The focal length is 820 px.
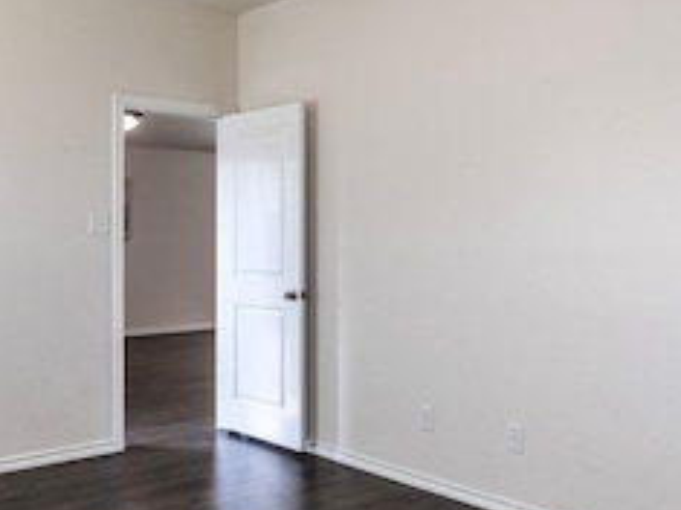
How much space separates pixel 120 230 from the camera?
15.0 ft

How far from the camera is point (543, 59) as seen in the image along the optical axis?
142 inches

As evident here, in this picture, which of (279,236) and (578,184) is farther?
(279,236)

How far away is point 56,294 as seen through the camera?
14.3ft

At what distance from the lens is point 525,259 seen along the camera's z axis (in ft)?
12.1

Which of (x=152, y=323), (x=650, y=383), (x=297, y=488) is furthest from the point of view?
(x=152, y=323)

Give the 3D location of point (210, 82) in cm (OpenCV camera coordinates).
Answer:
(-83, -108, 501)

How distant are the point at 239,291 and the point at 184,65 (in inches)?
55.7

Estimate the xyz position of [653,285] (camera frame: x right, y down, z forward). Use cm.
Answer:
(119, 11, 328)

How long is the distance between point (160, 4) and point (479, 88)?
6.73 feet

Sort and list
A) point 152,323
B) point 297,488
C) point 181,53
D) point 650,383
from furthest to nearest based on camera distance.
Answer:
point 152,323, point 181,53, point 297,488, point 650,383

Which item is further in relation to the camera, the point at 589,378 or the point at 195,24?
the point at 195,24

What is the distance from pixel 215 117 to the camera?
508 centimetres

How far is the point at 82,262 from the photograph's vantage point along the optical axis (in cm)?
444

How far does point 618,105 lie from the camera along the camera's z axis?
337cm

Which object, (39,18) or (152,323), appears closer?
(39,18)

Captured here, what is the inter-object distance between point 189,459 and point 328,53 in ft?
7.89

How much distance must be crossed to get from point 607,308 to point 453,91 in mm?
1266

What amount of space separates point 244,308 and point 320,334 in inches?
21.4

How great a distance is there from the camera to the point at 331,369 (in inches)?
182

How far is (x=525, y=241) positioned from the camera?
3689mm

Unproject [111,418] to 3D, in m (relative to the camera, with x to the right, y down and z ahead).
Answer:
(-1.32, 0.93, 4.58)

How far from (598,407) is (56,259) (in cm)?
281
